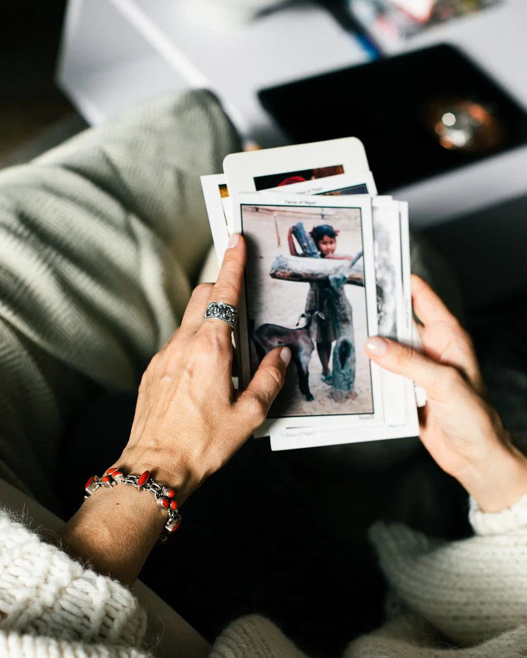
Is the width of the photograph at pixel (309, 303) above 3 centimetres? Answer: Yes
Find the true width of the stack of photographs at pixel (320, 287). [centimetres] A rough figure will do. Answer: Approx. 11 centimetres
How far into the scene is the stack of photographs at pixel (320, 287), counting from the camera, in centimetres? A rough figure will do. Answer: Approx. 53 centimetres
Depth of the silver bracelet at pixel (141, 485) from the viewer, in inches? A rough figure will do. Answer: Approx. 18 inches
